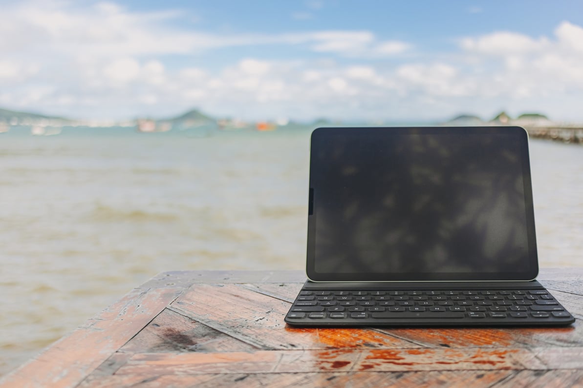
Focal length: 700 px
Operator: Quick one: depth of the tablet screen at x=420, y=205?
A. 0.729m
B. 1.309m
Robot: A
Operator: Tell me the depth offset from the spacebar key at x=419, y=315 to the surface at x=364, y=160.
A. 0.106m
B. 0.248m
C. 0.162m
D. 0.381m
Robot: A
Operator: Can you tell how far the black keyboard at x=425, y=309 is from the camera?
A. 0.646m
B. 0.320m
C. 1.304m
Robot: A
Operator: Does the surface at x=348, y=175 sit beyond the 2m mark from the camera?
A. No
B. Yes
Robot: A
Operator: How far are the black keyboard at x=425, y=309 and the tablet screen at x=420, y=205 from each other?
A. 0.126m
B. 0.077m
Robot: A
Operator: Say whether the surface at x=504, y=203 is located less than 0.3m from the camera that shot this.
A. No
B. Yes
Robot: A
